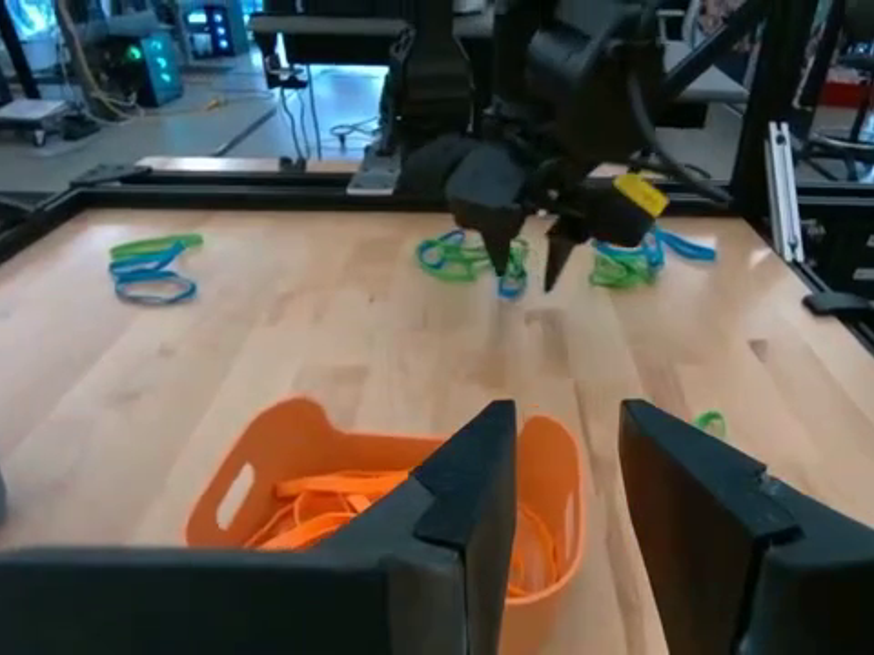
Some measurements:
1. With 30 centimetres more along my pointing direction, would I still be short of the orange basket at pixel column 294, row 446?
no
2. By how much, and which way, is the orange basket at pixel column 294, row 446 off to the side of the gripper?
left: 12 centimetres
3. Hand frame: the orange basket at pixel column 294, row 446's up/down offset from the tool axis?
down: 10 centimetres
